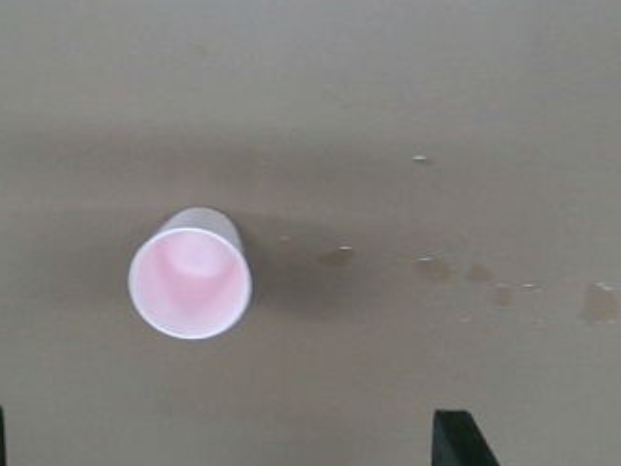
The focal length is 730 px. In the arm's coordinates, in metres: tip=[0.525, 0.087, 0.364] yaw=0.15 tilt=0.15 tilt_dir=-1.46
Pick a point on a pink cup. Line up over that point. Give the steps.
Pink cup: pixel (189, 274)
Going straight down, the gripper lands at: (256, 115)
Gap right in the image ≈ -0.052 m
Gap up in the image ≈ -0.119 m
Image right, in the arm's axes = (cos(yaw), sin(yaw)) = (cos(0.15), sin(0.15)) = (0.989, 0.149)
Image up, in the arm's axes = (-sin(yaw), cos(yaw)) = (-0.149, 0.989)
Move = gap right × image right + gap up × image up = -0.052 × (0.989, 0.149) + (-0.119) × (-0.149, 0.989) = (-0.034, -0.125) m
Goal = tip + move = (0.525, 0.087) + (-0.034, -0.125) = (0.491, -0.038) m
Distance to move = √((-0.034)² + (-0.125)²) = 0.130 m
Lined up already (within 0.02 m)? 0.130 ≥ 0.02, so no
